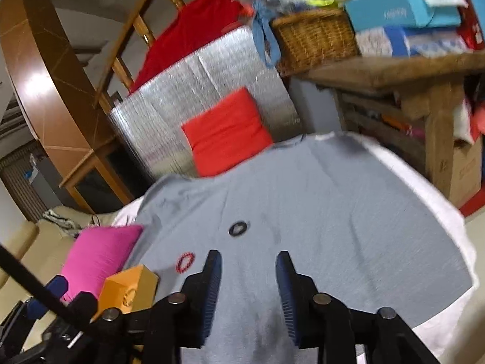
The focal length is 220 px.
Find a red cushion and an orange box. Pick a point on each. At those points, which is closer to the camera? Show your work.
Red cushion: pixel (227, 134), depth ≈ 107.7 cm
Orange box: pixel (138, 293), depth ≈ 47.6 cm
Comparison: 47.6 < 107.7
Closer: orange box
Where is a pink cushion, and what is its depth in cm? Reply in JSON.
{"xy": [100, 250], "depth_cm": 68.6}
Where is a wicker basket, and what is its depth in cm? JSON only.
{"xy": [312, 37], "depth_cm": 59.7}
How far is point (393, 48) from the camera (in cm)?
39.8
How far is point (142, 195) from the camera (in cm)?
131.9
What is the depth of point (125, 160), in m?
1.263
